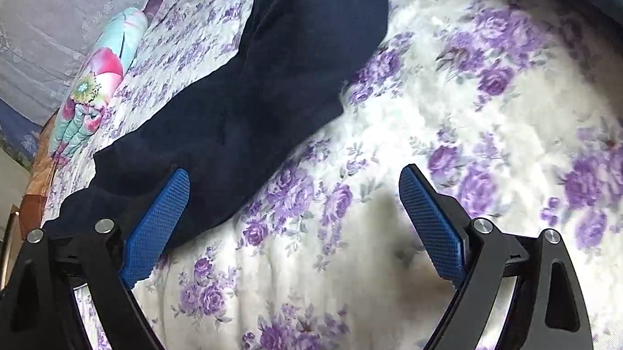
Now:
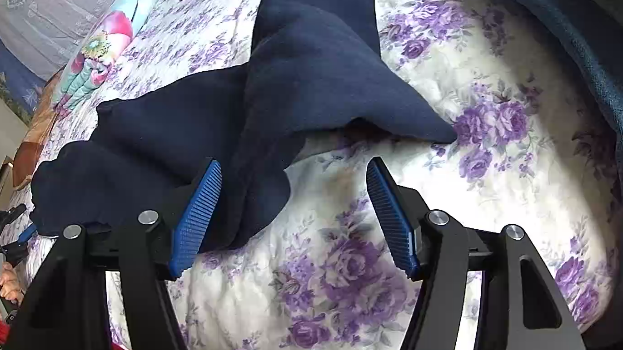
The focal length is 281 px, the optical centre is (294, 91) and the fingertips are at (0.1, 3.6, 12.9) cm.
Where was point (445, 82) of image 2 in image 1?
[546, 129]
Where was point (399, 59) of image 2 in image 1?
[477, 96]
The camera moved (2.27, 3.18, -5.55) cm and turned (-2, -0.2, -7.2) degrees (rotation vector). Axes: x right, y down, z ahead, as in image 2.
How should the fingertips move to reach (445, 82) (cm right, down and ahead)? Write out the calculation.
In image 1: (546, 129)
Lens distortion: too large to triangulate
Depth by eye ≈ 14.0 cm
Right of the camera ≈ 8.4 cm
Down from the camera ≈ -0.5 cm
Offset = (right, down, depth) - fingertips = (8.4, -0.5, 14.0) - (0.1, 3.6, 12.9) = (8.3, -4.1, 1.1) cm
Between the fingers? no
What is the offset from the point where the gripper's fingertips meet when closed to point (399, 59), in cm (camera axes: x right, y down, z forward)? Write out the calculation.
In image 1: (477, 96)
Lens distortion: too large to triangulate
Depth by eye ≈ 17.2 cm
Right of the camera ≈ 6.7 cm
Down from the camera ≈ -2.1 cm
Offset = (right, down, depth) - fingertips = (6.7, -2.1, 17.2) - (0.1, 3.6, 12.9) = (6.6, -5.7, 4.3) cm
Between the fingers? no
